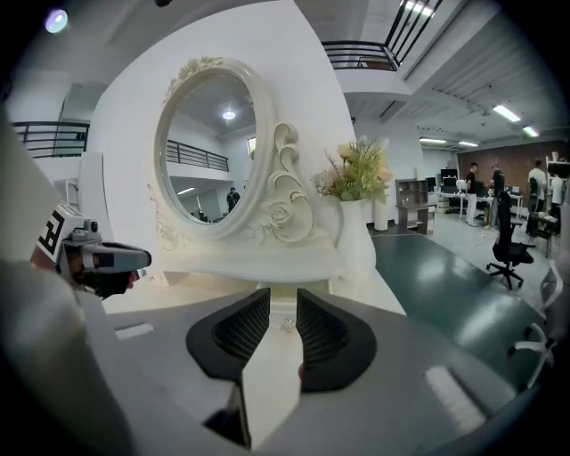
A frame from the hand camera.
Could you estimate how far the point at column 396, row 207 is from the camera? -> 285.9cm
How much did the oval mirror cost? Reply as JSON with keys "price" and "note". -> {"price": null, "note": "can't tell the price from a photo"}
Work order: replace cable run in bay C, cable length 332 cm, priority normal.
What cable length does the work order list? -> The work order lists a cable length of 332 cm.
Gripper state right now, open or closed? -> Open, at least partly
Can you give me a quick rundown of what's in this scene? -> A white vanity with an ornate oval mirror stands against a white partition, with a white vase of flowers beside the mirror. Black gripper fingers are in the foreground, and another gripper-like device is at the left. On the right there's a dark green surface and an open office area with people, desks and a black office chair.
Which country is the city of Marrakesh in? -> Morocco
